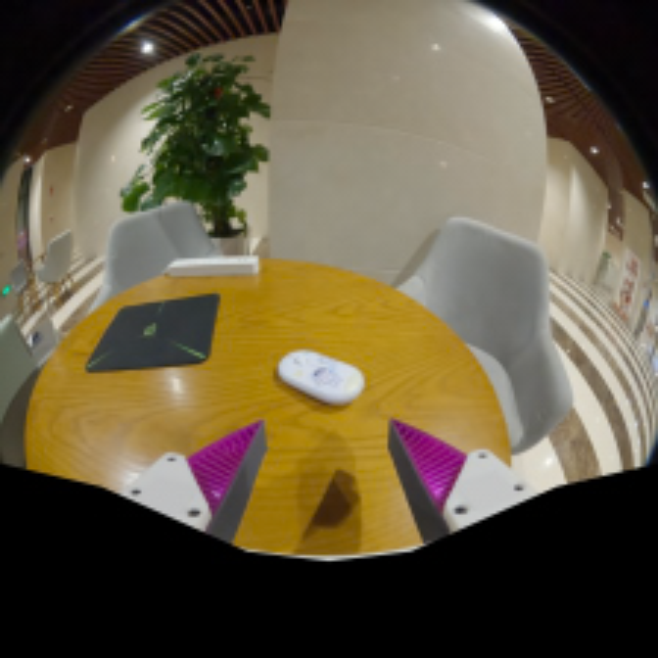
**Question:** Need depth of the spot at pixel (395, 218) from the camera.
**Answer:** It's about 969 mm away.

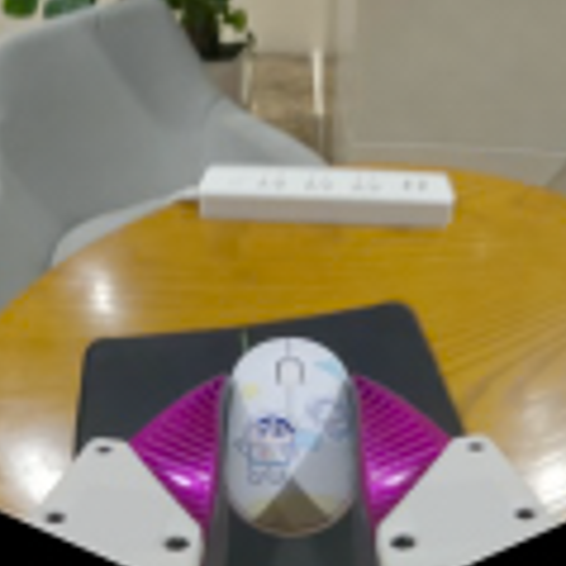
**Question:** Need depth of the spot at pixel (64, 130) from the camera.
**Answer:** It's about 776 mm away.

